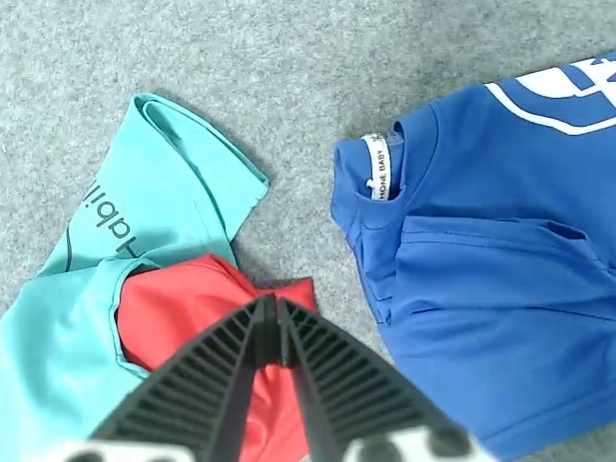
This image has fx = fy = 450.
> What's the depth of the red shirt @ x=171, y=304 in this frame? Reply in plain English.
0.265 m or so.
> checking depth order, the spot at x=278, y=104 or the spot at x=236, y=393 nearer the camera? Reply in plain English.
The spot at x=236, y=393 is closer to the camera.
> depth of the spot at x=376, y=52
Reply in plain English.
Depth: 0.289 m.
> Compared to the spot at x=233, y=396, how much farther from the lens is the spot at x=303, y=218? Reply in plain English.
0.204 m more distance.
> Looking at this photo, what's the depth of the spot at x=188, y=360? Reply in plain English.
Estimated at 0.100 m.
> How far off is the spot at x=291, y=111 from whoever took this picture? Reply in plain English.
0.302 m from the camera.
